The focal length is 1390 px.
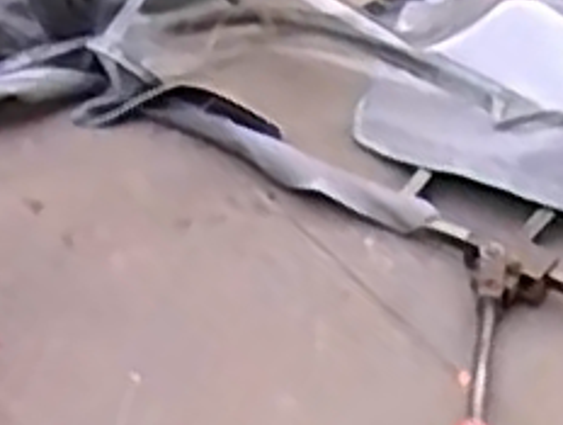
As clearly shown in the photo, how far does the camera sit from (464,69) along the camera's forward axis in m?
1.276

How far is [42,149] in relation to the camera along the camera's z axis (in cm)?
126.9

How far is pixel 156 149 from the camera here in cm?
126.8

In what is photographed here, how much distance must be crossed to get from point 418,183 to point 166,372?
0.292 metres

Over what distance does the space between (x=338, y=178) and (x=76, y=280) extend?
239mm

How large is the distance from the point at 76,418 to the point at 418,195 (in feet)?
1.143

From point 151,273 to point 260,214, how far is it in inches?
4.41

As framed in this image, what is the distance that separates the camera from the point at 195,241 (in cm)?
118.9

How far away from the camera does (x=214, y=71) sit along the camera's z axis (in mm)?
1361

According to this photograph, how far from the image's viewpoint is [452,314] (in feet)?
3.595

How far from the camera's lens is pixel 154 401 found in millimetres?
1052

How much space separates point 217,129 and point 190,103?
5.0 centimetres

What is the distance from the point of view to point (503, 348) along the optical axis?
1.076m

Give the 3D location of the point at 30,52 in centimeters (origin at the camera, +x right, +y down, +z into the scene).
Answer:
(-22.5, -14.5, 128.9)

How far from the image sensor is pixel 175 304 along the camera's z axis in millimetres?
1126

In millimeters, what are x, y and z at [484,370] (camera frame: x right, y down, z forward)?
(155, 121, 1055)

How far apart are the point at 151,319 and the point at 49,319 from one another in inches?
3.13

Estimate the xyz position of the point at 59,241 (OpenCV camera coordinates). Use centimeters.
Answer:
(-18.6, 2.5, 119.9)
